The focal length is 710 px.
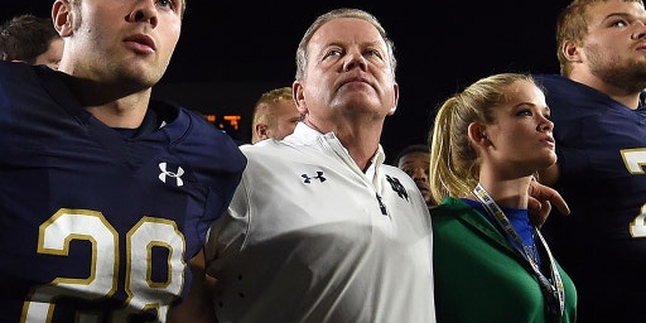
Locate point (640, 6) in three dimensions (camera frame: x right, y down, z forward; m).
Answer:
(1.11, -0.54, 2.50)

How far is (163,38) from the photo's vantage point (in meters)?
1.39

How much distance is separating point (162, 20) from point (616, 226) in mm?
1598

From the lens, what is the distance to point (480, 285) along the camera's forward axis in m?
1.73

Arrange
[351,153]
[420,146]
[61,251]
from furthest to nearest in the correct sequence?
1. [420,146]
2. [351,153]
3. [61,251]

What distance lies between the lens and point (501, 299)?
67.3 inches

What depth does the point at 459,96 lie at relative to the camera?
2.16m

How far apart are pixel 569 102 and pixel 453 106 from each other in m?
0.49

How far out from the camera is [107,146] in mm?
1272

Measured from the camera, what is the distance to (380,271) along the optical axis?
1.52 metres

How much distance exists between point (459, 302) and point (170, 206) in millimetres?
787

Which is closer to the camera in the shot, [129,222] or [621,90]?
[129,222]

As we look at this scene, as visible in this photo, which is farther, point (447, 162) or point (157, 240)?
point (447, 162)

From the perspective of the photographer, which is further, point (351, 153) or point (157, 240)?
point (351, 153)

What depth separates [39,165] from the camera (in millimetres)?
1176

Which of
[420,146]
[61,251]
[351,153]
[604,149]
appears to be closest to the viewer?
[61,251]

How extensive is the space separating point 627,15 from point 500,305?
129cm

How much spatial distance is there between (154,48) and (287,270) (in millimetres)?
530

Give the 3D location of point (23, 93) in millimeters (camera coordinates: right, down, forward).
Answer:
(-517, -116, 1208)

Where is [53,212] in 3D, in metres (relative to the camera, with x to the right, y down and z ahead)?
(-0.45, 0.08, 1.16)

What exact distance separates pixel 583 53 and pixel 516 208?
866mm

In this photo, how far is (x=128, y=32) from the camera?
4.36 feet

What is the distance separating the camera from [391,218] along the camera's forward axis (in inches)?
64.0
